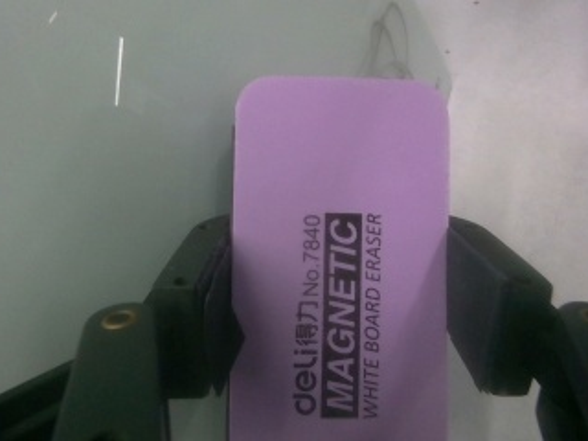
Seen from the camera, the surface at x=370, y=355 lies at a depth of 3.1 in.
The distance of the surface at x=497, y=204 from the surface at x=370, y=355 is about 5.4 in.
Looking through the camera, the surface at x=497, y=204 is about 7.3 in away.
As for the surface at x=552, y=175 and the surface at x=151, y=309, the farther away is the surface at x=552, y=175.
